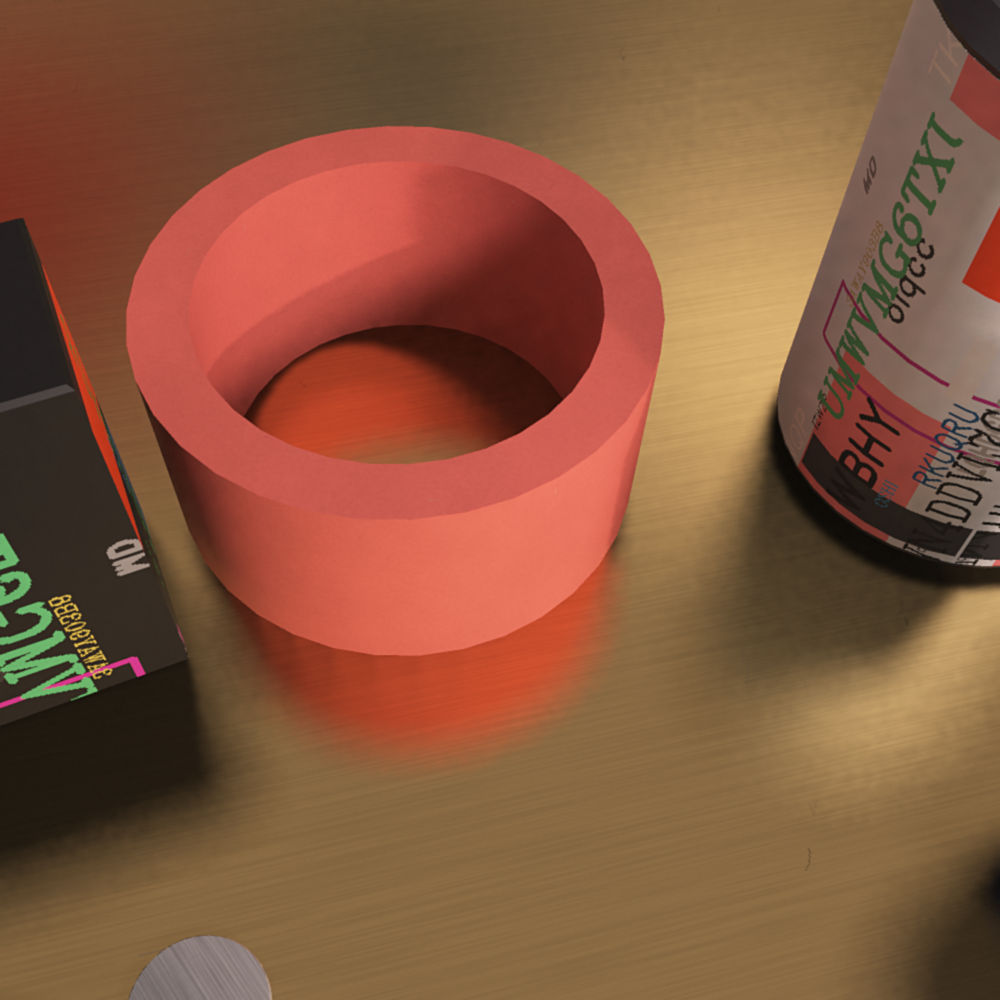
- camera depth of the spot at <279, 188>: 22.8 cm
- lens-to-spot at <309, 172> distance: 23.1 cm
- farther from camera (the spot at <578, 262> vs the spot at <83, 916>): the spot at <578, 262>
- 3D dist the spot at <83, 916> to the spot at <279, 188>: 13.9 cm
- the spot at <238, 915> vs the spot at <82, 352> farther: the spot at <82, 352>
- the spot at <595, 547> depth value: 22.7 cm
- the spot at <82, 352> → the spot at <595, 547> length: 12.8 cm
